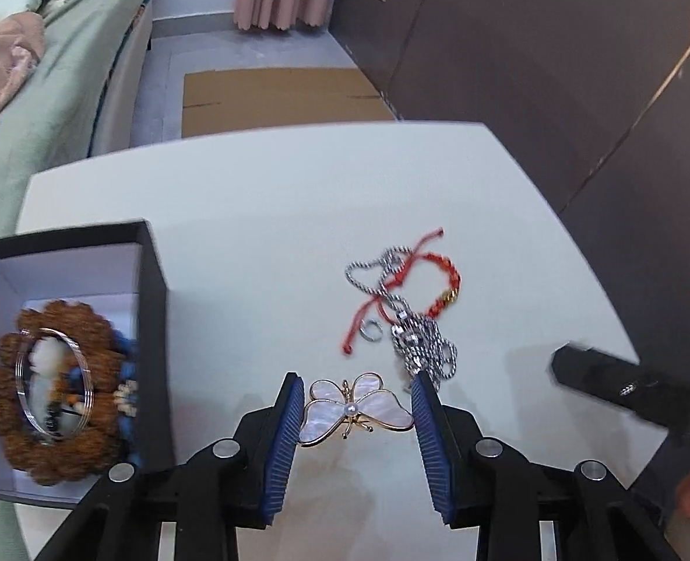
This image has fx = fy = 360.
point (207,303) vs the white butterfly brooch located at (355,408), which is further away Farther: point (207,303)
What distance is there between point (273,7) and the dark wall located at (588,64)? I'd say 131.0 centimeters.
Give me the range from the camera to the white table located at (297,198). Around 23.9 centimeters.
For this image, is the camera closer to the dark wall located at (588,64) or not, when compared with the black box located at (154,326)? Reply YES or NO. NO
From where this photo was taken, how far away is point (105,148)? 47.3 centimeters.
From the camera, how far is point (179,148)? Somewhere near 24.2 centimeters.
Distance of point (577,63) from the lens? Approximately 49.3 centimeters.
